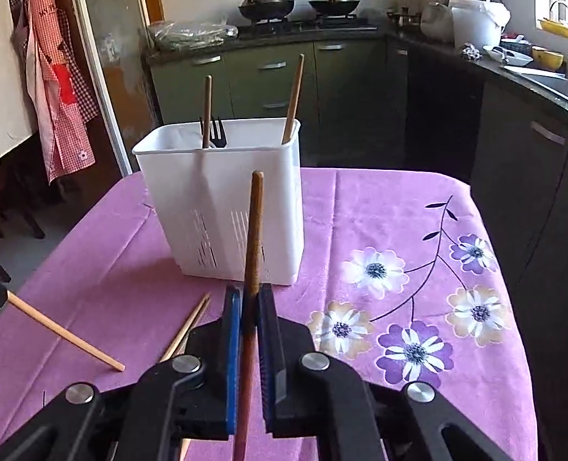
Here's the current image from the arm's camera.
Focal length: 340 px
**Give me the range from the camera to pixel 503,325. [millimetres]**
275 mm

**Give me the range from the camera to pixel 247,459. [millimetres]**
212 mm

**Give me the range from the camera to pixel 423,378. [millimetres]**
251 mm

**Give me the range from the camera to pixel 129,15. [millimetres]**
1348 mm

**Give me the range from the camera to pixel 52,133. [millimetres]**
1037 mm

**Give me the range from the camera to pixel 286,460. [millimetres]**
209 mm

